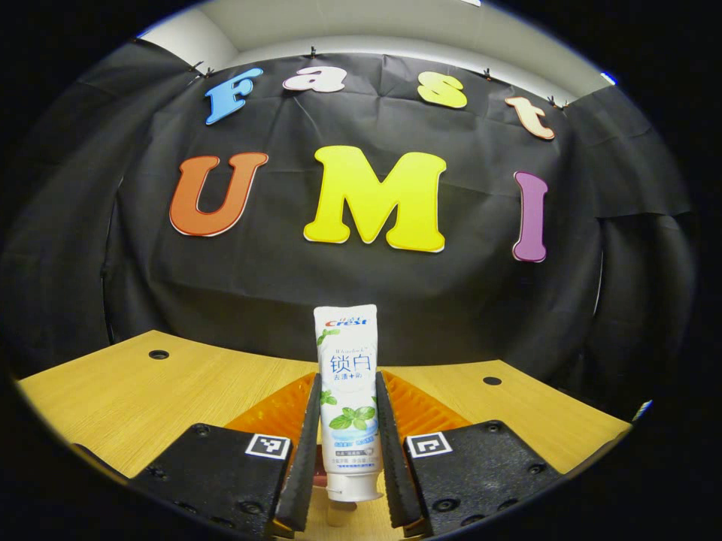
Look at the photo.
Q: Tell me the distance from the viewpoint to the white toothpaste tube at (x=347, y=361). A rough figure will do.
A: The camera is 12 cm from the white toothpaste tube at (x=347, y=361).
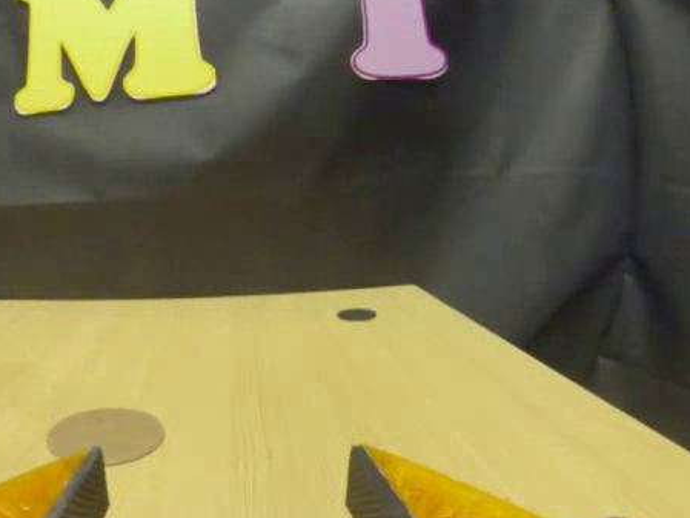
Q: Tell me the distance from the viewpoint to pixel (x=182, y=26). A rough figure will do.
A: The camera is 67 cm from pixel (x=182, y=26).
